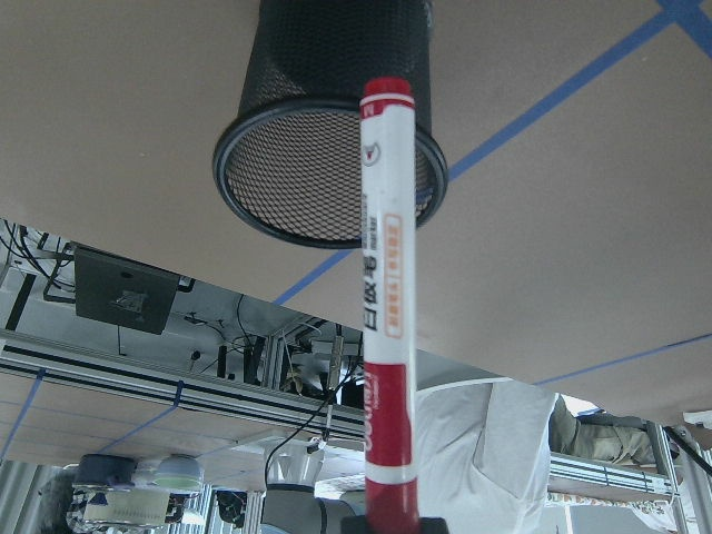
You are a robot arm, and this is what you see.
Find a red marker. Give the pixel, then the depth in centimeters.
(384, 302), 12.9cm
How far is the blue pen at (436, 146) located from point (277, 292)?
I can't find the blue pen in this picture.
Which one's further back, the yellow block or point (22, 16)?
This image doesn't seem to have a yellow block in it.
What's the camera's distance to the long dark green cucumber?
There isn't a long dark green cucumber in this view.
